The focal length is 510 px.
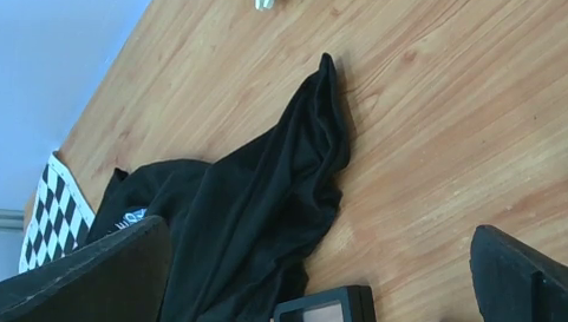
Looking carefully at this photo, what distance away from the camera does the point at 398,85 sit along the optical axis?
0.295 meters

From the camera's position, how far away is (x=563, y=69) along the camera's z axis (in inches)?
8.53

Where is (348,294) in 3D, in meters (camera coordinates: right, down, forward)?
(0.036, 0.073, 0.276)

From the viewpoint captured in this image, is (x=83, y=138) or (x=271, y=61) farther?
(x=83, y=138)

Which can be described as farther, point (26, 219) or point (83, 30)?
point (26, 219)

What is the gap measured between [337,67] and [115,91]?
430 mm

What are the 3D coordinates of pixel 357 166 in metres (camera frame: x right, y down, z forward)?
(0.046, 0.004, 0.312)

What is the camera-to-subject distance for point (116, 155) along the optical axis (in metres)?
0.651

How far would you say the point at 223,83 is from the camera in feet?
1.518

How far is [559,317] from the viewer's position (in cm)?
8.2

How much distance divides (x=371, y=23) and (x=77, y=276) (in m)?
0.264

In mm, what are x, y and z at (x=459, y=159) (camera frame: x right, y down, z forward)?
(91, -1, 254)

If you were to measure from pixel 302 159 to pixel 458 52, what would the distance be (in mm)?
114

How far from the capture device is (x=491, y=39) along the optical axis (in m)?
0.249

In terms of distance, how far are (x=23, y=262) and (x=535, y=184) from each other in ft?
3.015

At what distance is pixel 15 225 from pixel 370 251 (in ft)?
2.959

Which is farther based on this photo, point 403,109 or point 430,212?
point 403,109

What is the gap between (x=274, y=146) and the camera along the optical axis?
33.1cm

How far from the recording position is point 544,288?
0.088 meters

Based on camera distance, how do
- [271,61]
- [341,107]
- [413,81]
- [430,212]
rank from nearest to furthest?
[430,212]
[413,81]
[341,107]
[271,61]

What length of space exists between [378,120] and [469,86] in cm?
6.4

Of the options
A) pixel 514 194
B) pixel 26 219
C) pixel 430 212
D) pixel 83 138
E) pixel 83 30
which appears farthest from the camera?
pixel 26 219

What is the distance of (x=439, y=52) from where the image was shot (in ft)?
0.902
